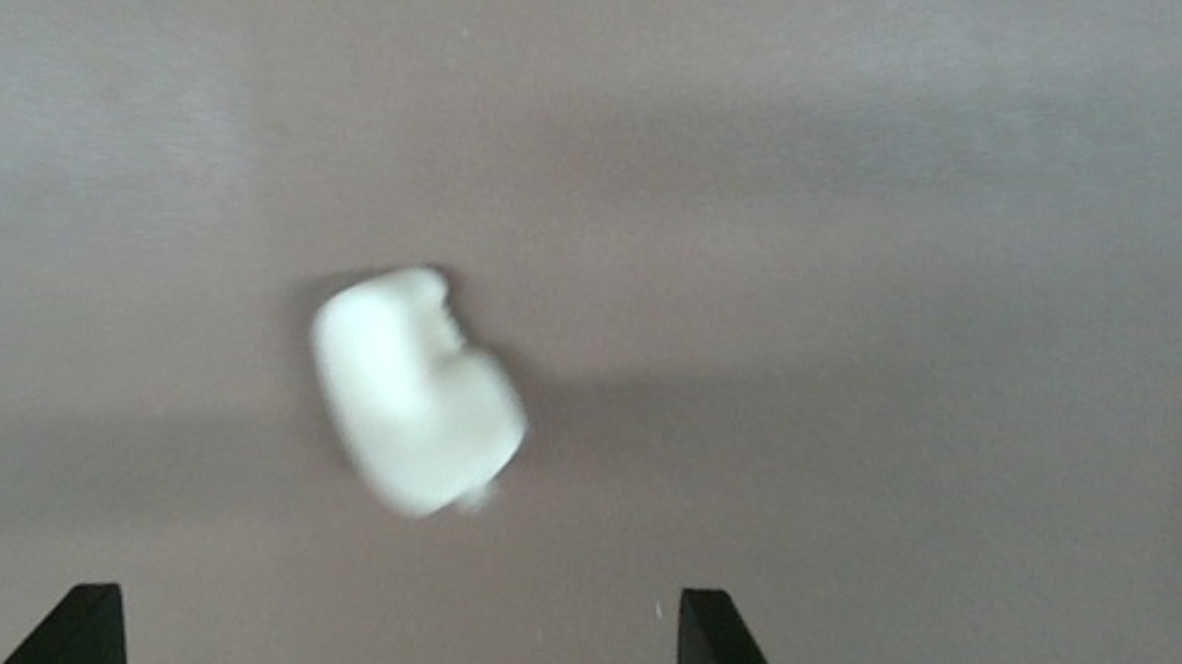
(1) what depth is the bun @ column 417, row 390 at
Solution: 0.280 m
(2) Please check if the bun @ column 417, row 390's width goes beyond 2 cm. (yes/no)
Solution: Yes
